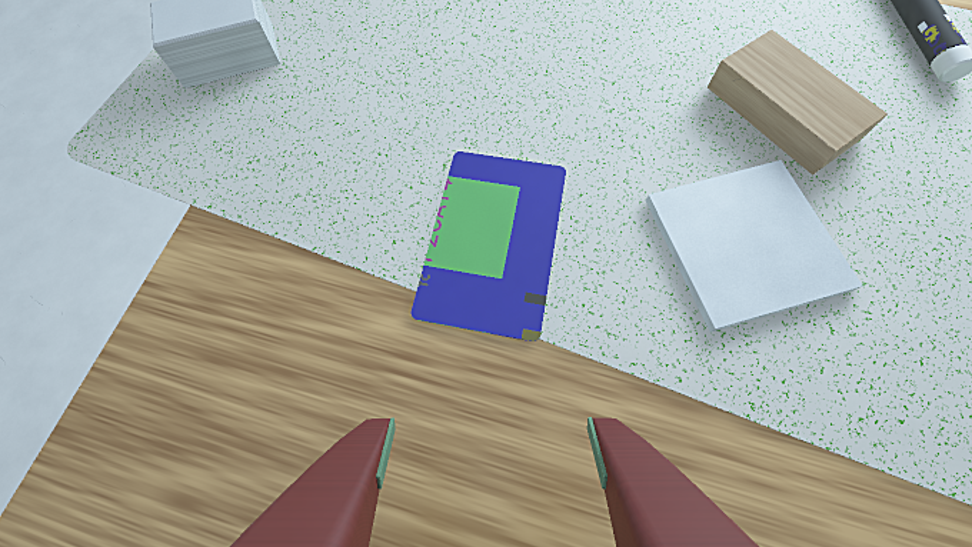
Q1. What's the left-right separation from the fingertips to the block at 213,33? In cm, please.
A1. 13 centimeters to the left.

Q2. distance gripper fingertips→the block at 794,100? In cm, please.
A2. 20 centimeters.

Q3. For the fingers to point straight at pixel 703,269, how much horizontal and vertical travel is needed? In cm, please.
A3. 9 centimeters to the right, 1 centimeter up.

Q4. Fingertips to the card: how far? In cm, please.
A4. 10 centimeters.

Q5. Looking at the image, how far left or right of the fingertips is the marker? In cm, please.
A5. 22 centimeters to the right.

